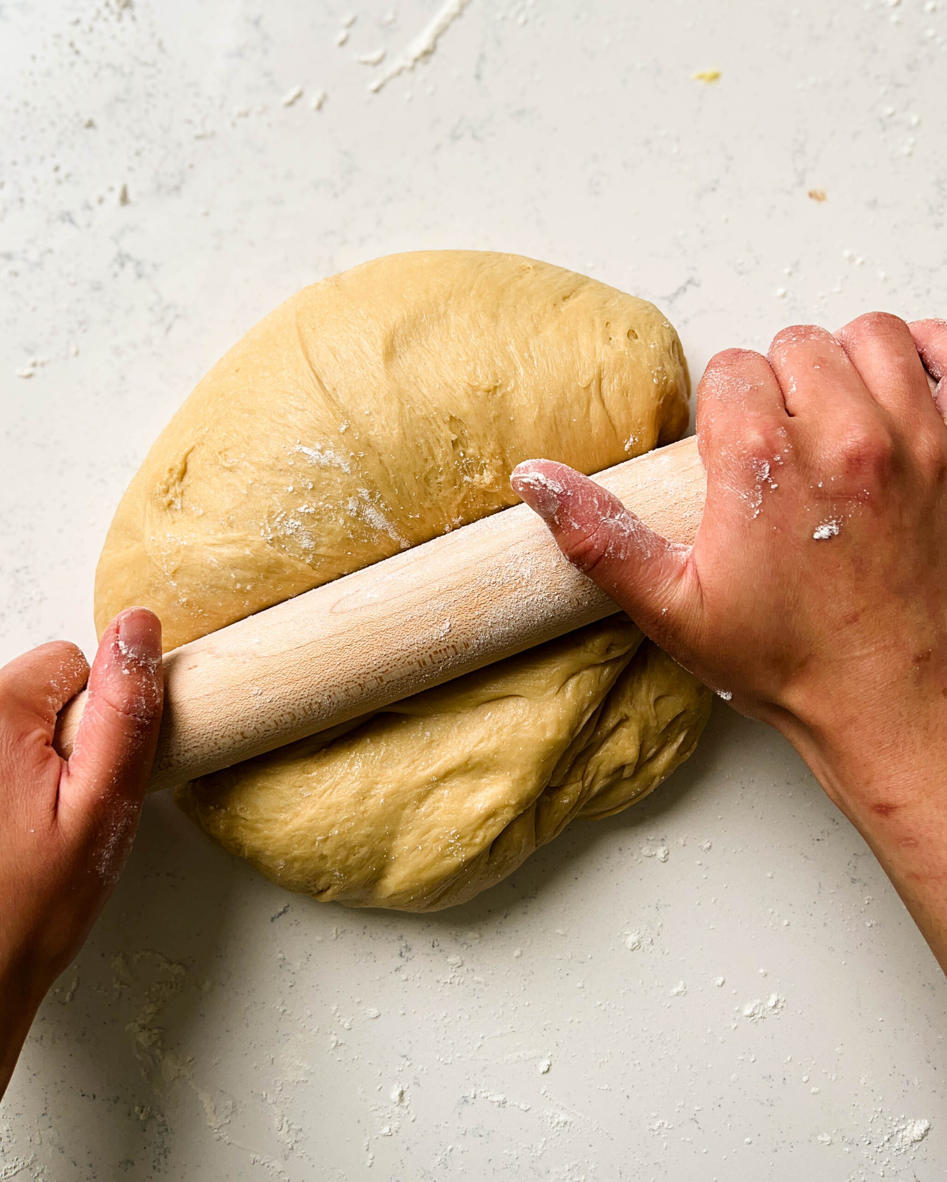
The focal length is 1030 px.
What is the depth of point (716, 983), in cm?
47.3
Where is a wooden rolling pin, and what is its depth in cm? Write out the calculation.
Location: (396, 628)
Endpoints: (65, 756), (703, 491)
Size in pixels = √((703 - 65)² + (756 - 491)²) = 691 px
Actual size ≈ 25.5 cm
Distance = focal length × actual size / size in pixels = 1030 × 25.5 / 691 = 38.0 cm
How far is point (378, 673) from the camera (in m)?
0.38
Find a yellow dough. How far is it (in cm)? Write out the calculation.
Location: (370, 487)
Endpoints: (412, 256), (412, 908)
Size in pixels = 908 - 256 = 652 px
Actual size ≈ 26.0 cm
Distance = focal length × actual size / size in pixels = 1030 × 26.0 / 652 = 41.1 cm
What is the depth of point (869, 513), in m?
0.35
